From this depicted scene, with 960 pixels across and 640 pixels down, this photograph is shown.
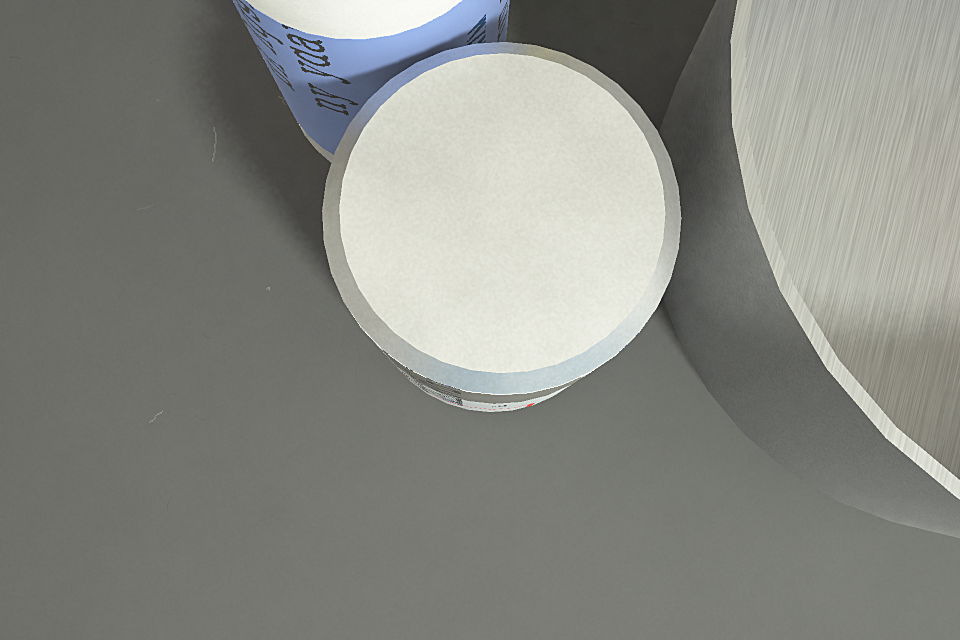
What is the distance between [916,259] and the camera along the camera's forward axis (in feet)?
1.060

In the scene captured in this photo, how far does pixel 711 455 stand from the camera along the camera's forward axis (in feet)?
1.048

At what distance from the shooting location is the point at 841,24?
33.2 centimetres

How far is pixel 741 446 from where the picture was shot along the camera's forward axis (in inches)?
12.59

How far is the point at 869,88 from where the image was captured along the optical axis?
0.329 meters

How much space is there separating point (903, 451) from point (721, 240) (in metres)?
0.061

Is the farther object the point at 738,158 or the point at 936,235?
the point at 936,235

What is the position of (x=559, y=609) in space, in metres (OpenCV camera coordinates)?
(0.023, 0.085, 0.314)

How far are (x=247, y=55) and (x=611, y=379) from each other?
15.1 centimetres

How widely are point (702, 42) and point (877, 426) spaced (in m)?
0.109

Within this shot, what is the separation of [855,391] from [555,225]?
0.219 feet

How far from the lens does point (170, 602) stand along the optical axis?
0.313m

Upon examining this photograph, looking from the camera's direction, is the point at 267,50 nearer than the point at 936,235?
Yes

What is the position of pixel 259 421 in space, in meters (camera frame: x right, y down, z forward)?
(-0.066, 0.030, 0.319)

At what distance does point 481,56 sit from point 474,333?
57mm

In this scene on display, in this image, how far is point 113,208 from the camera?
32.7 centimetres

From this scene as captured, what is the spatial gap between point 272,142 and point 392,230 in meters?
0.129

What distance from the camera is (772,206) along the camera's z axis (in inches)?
12.78

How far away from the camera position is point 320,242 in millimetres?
326

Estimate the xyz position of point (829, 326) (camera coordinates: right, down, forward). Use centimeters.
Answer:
(10.5, 0.2, 32.0)

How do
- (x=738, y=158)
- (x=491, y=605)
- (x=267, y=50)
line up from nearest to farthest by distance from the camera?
1. (x=738, y=158)
2. (x=267, y=50)
3. (x=491, y=605)

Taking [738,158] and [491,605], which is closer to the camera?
[738,158]

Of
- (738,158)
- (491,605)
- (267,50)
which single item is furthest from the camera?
(491,605)
